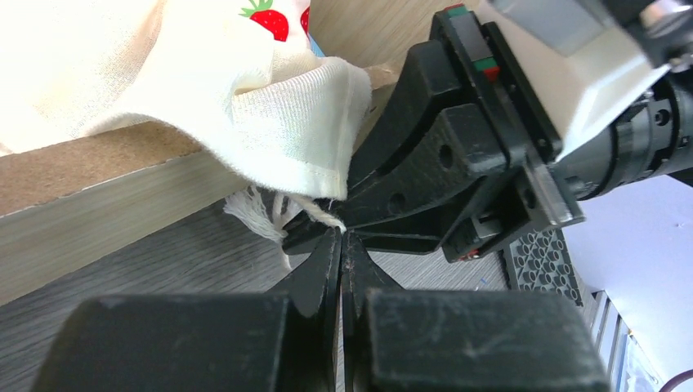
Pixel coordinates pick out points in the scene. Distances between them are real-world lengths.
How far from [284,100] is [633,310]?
68.0 centimetres

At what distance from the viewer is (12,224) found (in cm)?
6.8

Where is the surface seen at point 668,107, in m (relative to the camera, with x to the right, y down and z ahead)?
(0.115, -0.033, 0.125)

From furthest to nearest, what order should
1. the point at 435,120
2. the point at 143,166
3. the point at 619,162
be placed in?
the point at 619,162 > the point at 435,120 > the point at 143,166

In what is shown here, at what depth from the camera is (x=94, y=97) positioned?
0.103 meters

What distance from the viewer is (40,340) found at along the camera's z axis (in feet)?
0.487

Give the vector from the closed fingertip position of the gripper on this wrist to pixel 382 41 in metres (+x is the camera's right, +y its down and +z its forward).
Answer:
(0.022, -0.105, 0.045)

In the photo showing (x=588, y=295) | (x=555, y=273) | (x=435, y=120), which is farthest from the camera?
(x=588, y=295)

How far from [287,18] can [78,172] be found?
9.6cm

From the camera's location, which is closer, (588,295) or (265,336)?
(265,336)

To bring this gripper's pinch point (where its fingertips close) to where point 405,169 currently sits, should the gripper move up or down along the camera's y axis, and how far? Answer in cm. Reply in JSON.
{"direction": "up", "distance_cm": 2.8}

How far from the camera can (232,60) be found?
0.104 m

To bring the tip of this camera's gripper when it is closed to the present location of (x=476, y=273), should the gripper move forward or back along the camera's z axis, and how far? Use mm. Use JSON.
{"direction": "forward", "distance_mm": 220}

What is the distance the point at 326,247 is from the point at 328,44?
0.143 m

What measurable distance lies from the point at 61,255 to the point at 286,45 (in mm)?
99

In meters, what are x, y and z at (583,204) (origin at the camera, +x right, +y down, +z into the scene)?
(0.376, 0.010, 0.555)

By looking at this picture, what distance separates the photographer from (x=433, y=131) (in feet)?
0.355

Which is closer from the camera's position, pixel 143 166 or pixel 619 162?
pixel 143 166

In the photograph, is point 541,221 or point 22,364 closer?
point 541,221

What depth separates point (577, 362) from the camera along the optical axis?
0.030m

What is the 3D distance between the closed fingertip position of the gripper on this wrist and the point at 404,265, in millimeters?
172

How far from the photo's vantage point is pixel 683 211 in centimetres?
48.5

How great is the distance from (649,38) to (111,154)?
11.6 centimetres

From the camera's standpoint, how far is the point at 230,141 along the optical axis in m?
0.091

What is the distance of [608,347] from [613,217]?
190 millimetres

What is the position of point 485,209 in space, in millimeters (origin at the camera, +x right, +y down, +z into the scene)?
(52, 4, 132)

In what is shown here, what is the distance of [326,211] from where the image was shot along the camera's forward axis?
0.157 metres
